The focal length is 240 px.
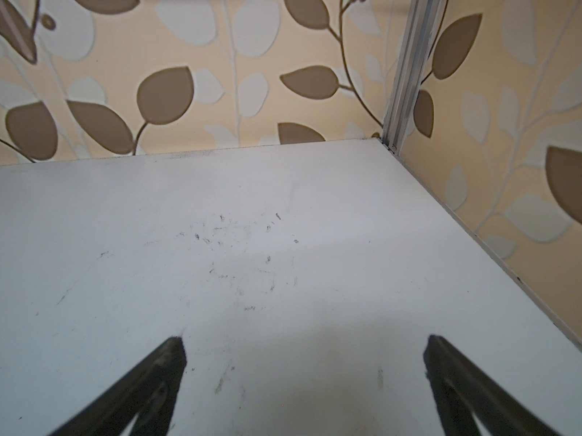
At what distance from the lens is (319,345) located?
0.201 metres

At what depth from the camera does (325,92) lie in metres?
0.456

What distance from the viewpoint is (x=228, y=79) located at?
1.382 feet

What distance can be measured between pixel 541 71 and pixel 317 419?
1.278 ft

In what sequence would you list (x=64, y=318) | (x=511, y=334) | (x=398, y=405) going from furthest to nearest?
(x=64, y=318)
(x=511, y=334)
(x=398, y=405)

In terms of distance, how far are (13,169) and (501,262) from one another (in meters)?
0.737

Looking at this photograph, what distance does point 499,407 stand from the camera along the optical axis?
0.193ft

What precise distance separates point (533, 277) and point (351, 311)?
246mm

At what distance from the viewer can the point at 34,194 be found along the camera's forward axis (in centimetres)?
36.5

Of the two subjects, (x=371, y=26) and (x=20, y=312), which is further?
(x=371, y=26)

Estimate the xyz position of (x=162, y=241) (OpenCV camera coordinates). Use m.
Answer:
(-0.147, 0.025, 0.291)

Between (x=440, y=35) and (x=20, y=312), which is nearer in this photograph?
(x=20, y=312)

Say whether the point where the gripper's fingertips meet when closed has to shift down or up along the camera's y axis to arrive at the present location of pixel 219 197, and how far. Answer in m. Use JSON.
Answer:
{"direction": "up", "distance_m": 0.076}

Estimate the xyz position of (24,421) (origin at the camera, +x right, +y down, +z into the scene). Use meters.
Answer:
(-0.174, 0.125, 0.175)

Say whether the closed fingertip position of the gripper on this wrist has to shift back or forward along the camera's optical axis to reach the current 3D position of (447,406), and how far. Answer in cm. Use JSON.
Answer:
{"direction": "back", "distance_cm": 1.8}

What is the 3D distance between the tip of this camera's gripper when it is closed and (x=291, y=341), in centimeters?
11.8

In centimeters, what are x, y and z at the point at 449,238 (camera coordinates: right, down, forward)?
(18.9, 2.3, 28.1)

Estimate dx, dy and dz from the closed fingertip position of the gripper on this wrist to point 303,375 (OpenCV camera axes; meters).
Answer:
(0.005, 0.063, 0.090)

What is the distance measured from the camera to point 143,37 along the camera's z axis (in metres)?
0.374

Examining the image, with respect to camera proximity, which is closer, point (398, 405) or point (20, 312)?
point (398, 405)

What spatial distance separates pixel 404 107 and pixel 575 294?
1.204ft

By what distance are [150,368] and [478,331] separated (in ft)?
0.793

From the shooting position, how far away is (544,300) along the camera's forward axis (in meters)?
0.273

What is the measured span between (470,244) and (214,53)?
45.0 cm

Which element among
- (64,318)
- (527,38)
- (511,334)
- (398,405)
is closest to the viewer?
(398,405)

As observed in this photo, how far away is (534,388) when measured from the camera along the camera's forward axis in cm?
17.2

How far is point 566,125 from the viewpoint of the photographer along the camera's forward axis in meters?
0.235
